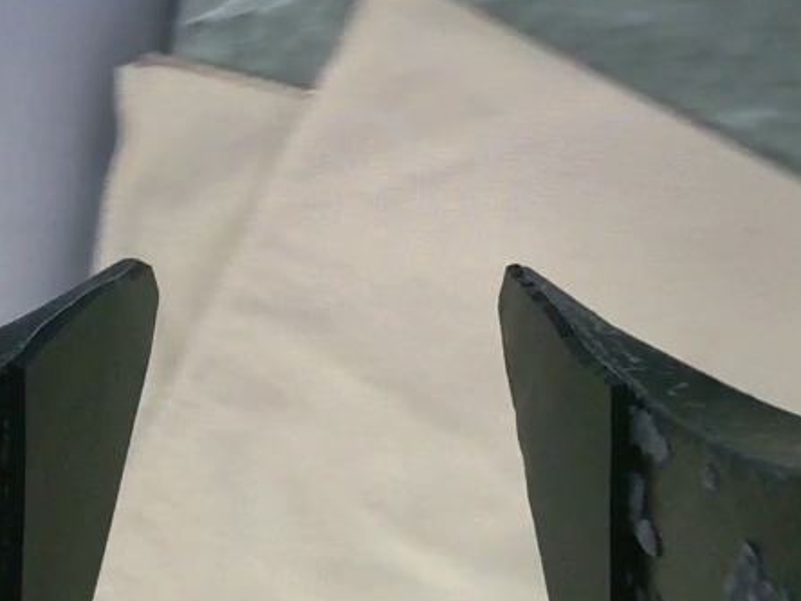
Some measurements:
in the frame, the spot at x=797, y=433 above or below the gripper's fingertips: Below
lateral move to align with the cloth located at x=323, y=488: Left 0.007 m
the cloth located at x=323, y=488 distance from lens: 0.304 m
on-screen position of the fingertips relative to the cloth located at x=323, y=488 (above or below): Above
